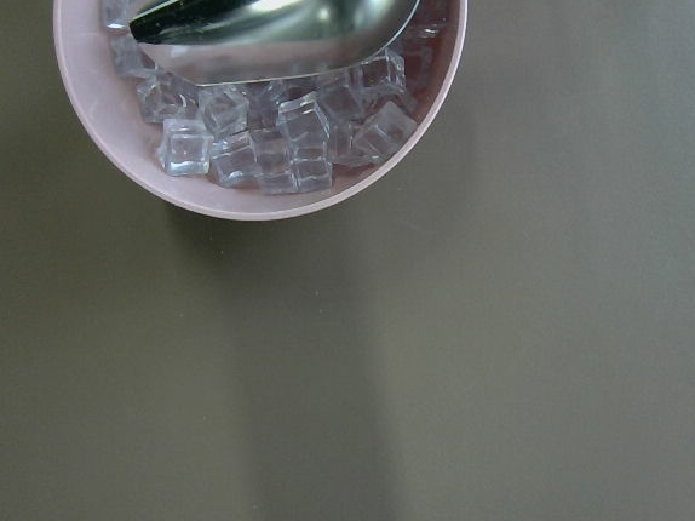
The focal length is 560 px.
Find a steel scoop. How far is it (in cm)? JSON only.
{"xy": [237, 11], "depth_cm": 27.2}
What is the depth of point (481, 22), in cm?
35.7
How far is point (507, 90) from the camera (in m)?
0.36
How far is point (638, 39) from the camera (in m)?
0.35
